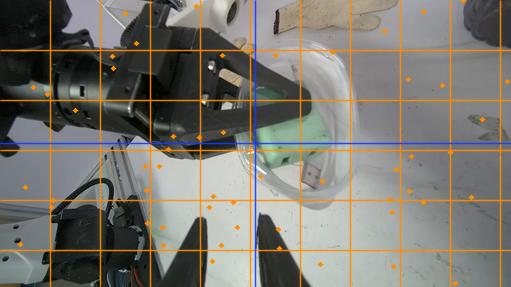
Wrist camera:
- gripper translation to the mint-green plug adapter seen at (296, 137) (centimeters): right 3.8; up 2.5; forward 3.6
